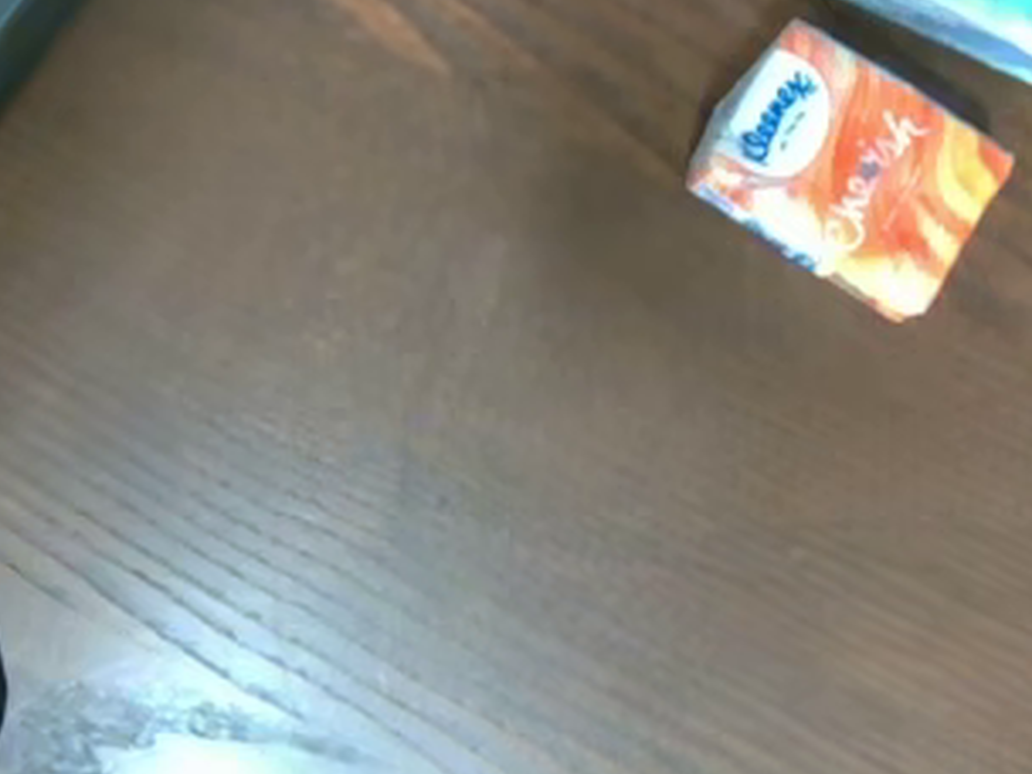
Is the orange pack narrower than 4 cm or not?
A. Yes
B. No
B. No
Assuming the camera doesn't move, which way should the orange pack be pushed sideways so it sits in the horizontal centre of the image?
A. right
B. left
B. left
